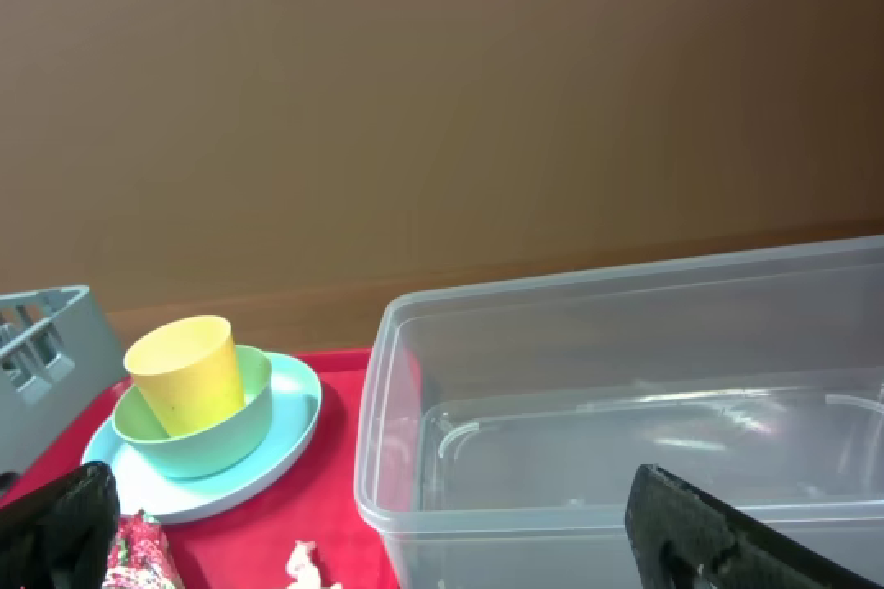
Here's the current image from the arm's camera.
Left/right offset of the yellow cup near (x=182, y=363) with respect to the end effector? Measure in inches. left 5.0 inches
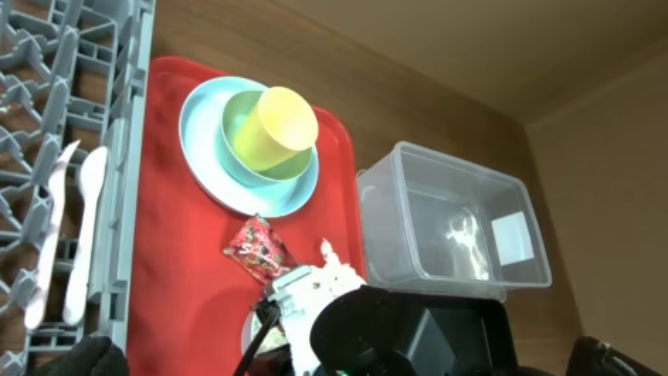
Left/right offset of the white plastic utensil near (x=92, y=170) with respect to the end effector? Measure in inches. left 8.7 inches
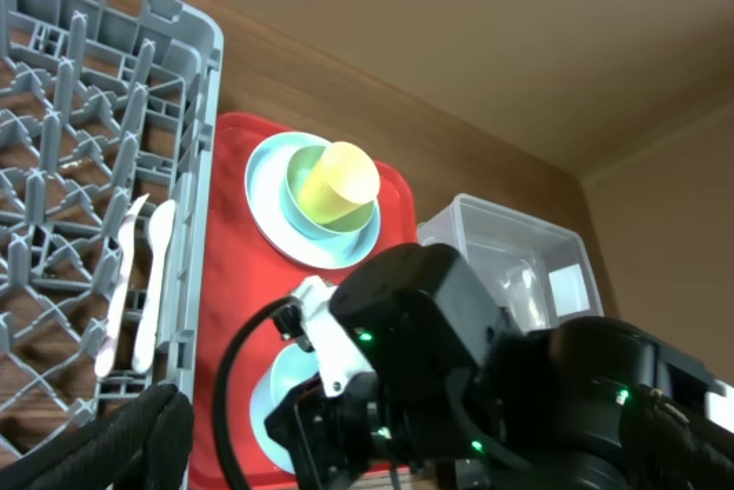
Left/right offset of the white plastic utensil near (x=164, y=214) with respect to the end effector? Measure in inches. left 8.6 inches
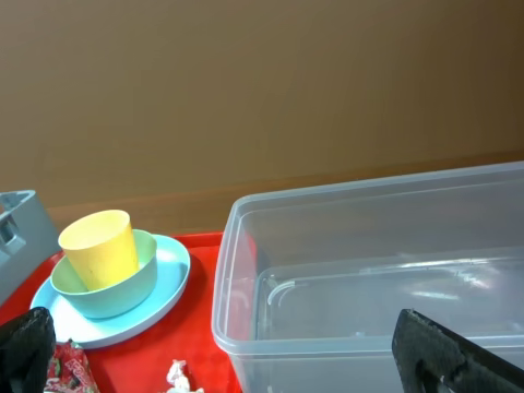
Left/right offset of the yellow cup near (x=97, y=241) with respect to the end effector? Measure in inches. left 5.0 inches
